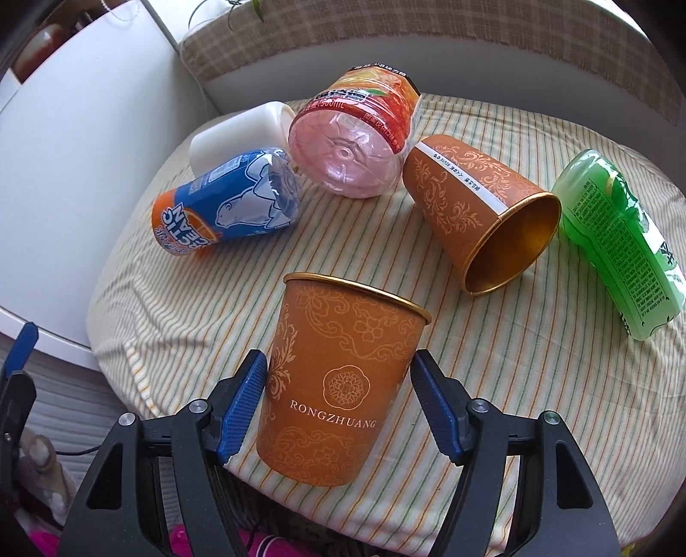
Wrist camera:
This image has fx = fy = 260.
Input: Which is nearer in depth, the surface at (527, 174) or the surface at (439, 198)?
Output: the surface at (439, 198)
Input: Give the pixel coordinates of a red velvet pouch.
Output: I don't see a red velvet pouch.
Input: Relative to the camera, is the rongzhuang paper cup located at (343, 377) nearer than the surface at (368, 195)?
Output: yes
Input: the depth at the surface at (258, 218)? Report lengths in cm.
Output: around 16.8 centimetres
